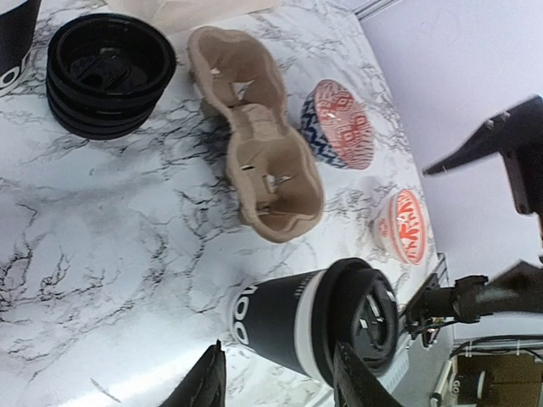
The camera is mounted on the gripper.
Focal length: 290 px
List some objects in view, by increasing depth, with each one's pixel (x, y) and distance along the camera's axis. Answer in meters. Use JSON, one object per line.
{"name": "black plastic lid", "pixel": [363, 311], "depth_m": 0.146}
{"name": "black plastic lid", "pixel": [107, 74], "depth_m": 0.155}
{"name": "black paper cup", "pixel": [293, 323], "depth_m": 0.160}
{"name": "brown cardboard cup holder", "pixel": [271, 169], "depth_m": 0.295}
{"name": "blue and red patterned bowl", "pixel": [337, 128], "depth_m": 0.377}
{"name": "orange and white bowl", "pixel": [400, 227], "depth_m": 0.441}
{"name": "black paper cup", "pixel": [469, 388], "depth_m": 0.554}

